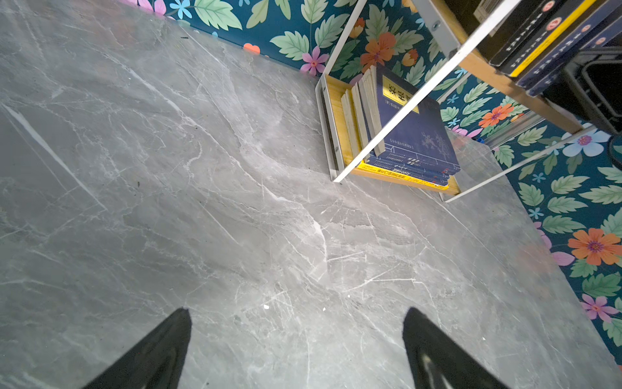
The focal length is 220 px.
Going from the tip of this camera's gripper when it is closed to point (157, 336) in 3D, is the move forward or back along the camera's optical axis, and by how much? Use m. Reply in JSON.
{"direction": "back", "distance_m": 0.019}

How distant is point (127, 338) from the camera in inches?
6.83

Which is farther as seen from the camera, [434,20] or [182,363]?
[434,20]

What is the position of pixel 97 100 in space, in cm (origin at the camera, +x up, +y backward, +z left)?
(10.2, -24.4, 22.6)

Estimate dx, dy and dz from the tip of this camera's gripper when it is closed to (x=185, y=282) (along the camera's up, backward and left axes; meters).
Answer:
(-0.025, -0.112, 0.106)

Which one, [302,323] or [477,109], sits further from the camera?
[477,109]

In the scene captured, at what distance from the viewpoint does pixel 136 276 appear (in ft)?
0.63

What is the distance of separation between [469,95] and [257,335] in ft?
2.46

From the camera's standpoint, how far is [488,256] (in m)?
0.44

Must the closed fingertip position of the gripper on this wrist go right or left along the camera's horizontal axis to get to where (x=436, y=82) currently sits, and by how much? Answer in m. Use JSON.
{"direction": "right", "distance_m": 0.128}

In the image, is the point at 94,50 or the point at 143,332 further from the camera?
the point at 94,50

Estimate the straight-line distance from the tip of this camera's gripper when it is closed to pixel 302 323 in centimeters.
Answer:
16.1

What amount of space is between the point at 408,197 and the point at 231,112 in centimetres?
34.2

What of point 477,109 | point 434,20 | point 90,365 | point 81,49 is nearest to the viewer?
point 90,365

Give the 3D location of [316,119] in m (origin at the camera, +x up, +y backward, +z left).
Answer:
(0.133, -0.399, -0.033)

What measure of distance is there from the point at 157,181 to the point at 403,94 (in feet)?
1.20

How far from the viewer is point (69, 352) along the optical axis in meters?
0.16

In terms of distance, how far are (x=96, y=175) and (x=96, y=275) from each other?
0.09 m

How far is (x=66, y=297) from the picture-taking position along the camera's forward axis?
169 mm

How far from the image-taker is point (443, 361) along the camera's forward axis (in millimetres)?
68

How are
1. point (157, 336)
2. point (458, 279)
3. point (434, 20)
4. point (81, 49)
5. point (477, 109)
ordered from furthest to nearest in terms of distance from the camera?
point (477, 109) > point (458, 279) > point (81, 49) > point (434, 20) > point (157, 336)

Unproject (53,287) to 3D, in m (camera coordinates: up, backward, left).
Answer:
(-0.066, -0.168, 0.190)

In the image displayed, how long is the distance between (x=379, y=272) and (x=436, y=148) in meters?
0.21

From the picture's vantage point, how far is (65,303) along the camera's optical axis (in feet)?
0.55

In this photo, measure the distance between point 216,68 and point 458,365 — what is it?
0.41m

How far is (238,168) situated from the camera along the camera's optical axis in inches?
11.19

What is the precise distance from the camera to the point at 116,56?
0.916 feet
